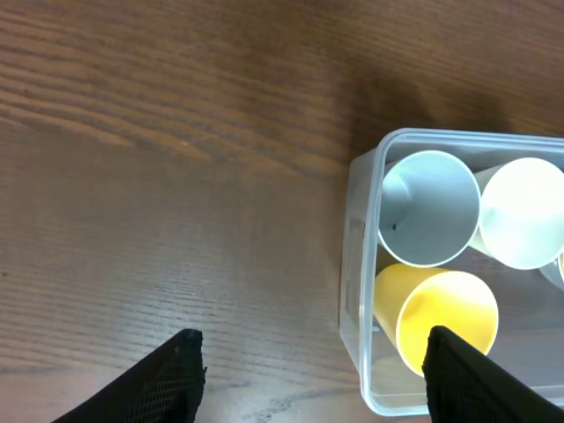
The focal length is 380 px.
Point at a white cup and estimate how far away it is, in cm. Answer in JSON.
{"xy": [429, 215], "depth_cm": 31.1}
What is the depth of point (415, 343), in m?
0.28
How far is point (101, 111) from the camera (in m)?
0.29
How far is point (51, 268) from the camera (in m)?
0.29
